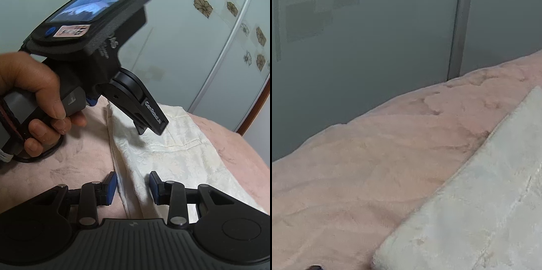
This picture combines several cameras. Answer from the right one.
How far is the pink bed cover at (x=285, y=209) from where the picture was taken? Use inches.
7.6 inches
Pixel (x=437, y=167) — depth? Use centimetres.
23.5 centimetres
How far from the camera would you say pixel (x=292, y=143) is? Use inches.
27.1 inches
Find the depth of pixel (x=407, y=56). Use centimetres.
82.4 centimetres
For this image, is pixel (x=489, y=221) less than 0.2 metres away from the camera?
yes
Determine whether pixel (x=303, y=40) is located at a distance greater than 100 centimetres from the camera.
no
